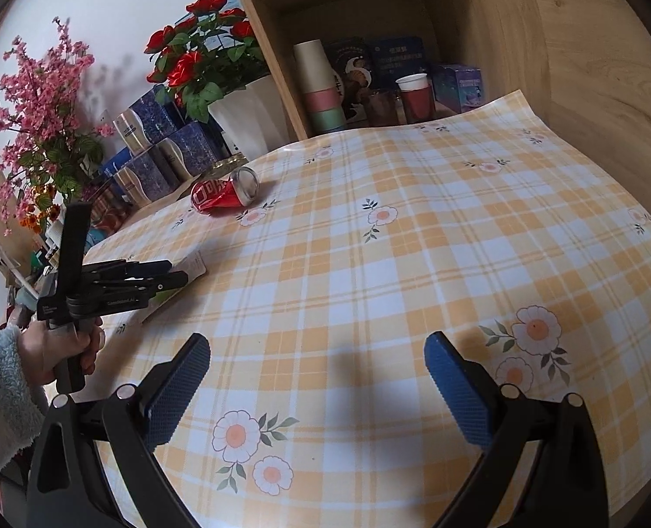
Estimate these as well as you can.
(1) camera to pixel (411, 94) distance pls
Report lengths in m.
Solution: 0.422 meters.
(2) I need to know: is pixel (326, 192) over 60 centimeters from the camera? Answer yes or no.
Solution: No.
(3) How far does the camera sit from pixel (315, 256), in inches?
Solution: It's roughly 9.8 inches from the lens.
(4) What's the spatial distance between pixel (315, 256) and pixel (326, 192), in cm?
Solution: Around 11.8 centimeters.
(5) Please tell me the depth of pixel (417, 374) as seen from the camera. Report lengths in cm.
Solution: It's about 14.5 centimeters away.
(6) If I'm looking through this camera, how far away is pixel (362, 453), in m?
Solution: It's about 0.121 meters away.
